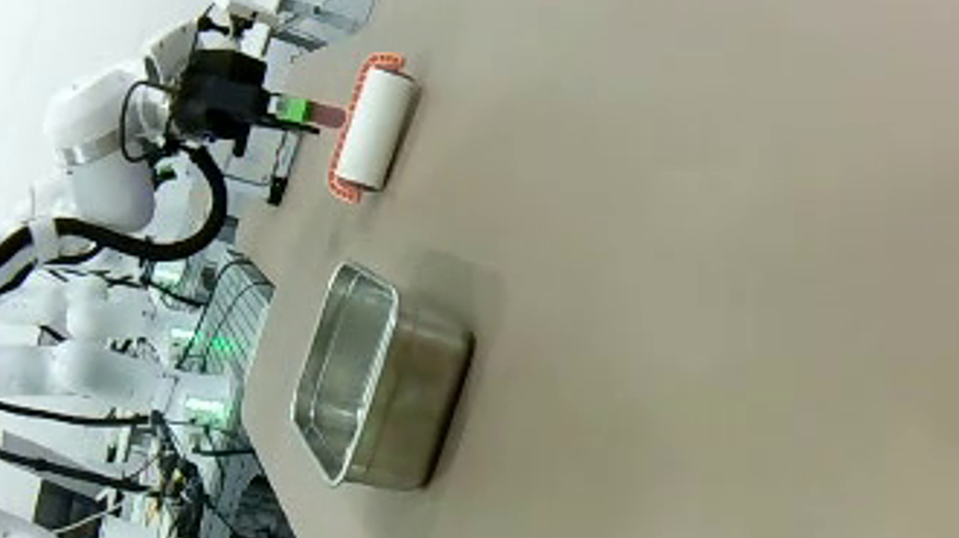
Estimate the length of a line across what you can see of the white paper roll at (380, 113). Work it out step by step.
Real size ≈ 10.4 cm
Endpoints: (354, 185), (395, 73)
Apparent size = √((395 - 354)² + (185 - 73)²) = 119 px
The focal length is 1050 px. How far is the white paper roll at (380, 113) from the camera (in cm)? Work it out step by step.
Distance = focal length × real size / apparent size = 1050 × 10.4 / 119 = 91.8 cm
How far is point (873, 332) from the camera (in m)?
0.340
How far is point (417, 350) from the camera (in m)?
0.603
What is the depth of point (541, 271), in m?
0.579
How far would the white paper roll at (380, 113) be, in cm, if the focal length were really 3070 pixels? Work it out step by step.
Distance = focal length × real size / apparent size = 3070 × 10.4 / 119 = 268.3 cm
